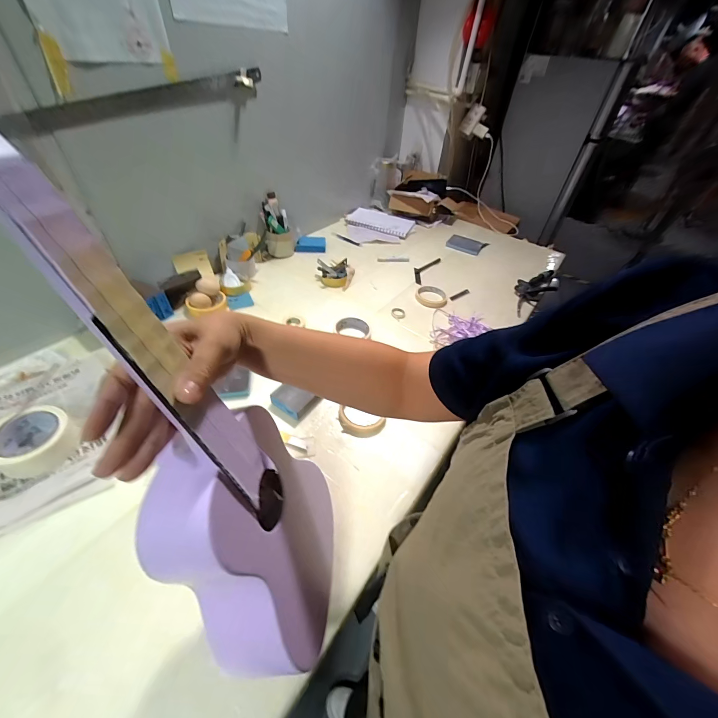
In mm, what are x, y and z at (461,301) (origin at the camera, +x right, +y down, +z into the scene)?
(300, -170, 922)

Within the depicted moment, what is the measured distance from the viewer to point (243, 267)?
0.93 metres

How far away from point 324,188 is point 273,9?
0.54m

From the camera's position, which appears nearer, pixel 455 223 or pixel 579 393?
pixel 579 393

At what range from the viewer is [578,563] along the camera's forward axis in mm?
139

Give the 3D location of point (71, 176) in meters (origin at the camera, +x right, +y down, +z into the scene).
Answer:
(-0.539, -0.345, 0.607)

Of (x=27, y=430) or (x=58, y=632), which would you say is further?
(x=27, y=430)

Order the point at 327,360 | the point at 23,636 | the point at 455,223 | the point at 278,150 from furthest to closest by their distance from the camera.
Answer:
the point at 455,223 → the point at 278,150 → the point at 23,636 → the point at 327,360

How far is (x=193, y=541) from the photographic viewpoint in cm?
23.9

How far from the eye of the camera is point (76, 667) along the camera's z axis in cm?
37.4

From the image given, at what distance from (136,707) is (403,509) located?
375 millimetres

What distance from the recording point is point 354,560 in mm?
471

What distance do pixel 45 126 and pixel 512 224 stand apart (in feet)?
4.42

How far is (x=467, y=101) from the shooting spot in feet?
3.54

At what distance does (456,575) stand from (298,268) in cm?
95.5

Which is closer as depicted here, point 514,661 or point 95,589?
point 514,661

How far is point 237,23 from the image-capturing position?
2.220 feet

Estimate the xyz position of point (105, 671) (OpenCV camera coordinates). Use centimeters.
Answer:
(-28.2, 34.7, 37.3)

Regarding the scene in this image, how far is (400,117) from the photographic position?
3.960 feet

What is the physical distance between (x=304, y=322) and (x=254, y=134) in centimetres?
55.4

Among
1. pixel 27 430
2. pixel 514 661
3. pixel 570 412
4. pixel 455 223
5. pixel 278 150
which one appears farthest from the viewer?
pixel 455 223

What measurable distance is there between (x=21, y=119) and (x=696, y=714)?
3.013ft

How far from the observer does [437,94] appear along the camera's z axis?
1.07 metres
